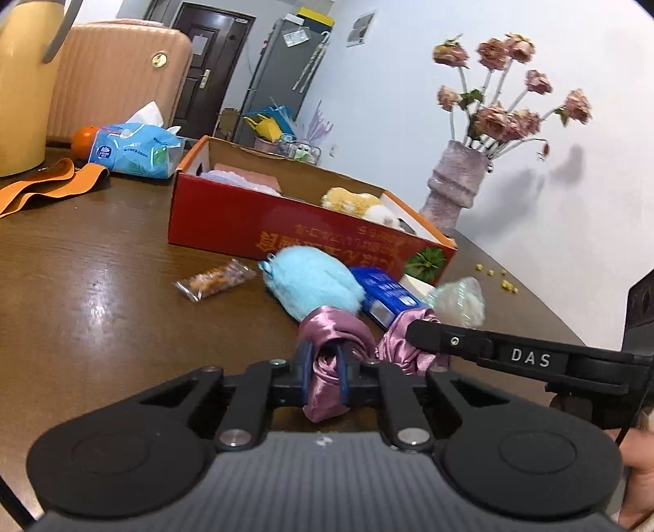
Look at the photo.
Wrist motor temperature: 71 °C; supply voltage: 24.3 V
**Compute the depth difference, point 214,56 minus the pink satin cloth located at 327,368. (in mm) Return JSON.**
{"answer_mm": 3352}

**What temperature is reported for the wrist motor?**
71 °C

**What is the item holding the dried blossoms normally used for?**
Displaying flowers

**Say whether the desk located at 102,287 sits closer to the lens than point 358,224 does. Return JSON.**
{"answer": true}

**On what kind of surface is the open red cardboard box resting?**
The box is resting on a glossy dark brown tabletop.

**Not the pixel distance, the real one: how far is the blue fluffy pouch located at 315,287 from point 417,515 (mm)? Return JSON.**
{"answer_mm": 203}

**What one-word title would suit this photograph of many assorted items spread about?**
Clutter

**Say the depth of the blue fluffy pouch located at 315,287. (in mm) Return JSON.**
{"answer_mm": 236}

